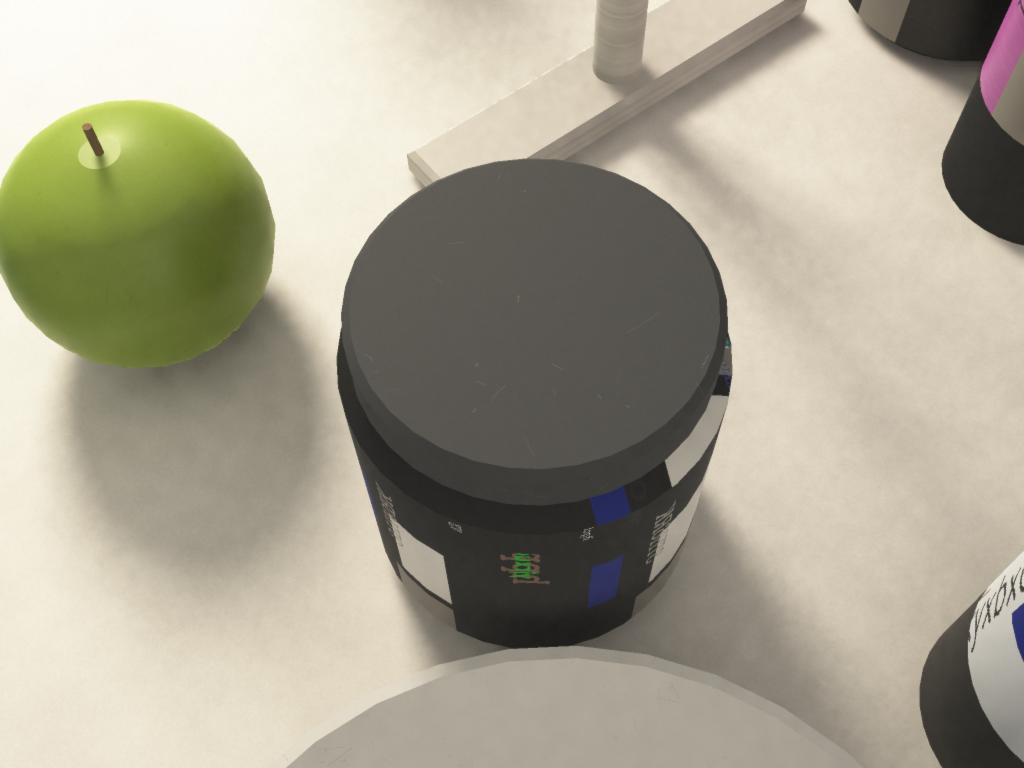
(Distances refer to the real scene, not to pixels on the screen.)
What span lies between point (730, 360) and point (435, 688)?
10.4 cm

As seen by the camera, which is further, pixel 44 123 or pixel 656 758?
pixel 44 123

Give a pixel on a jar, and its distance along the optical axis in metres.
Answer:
(534, 395), 0.236 metres

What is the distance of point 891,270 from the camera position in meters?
0.378

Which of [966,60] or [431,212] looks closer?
[431,212]

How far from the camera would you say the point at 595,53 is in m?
0.399

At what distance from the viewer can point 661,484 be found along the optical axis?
246mm

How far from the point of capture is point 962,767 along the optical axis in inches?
11.39

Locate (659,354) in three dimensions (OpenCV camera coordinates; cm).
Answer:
(3.0, -0.6, 24.0)

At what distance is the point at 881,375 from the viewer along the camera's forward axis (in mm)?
358

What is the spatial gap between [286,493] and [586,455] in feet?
0.460

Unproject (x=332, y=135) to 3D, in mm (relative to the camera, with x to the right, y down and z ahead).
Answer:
(-63, -88, 410)

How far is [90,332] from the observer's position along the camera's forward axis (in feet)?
1.046

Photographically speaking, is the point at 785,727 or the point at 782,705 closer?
the point at 785,727

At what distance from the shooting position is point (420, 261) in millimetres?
253

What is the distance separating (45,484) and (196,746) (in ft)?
0.308

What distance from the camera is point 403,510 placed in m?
0.258

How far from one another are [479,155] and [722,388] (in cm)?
16.4
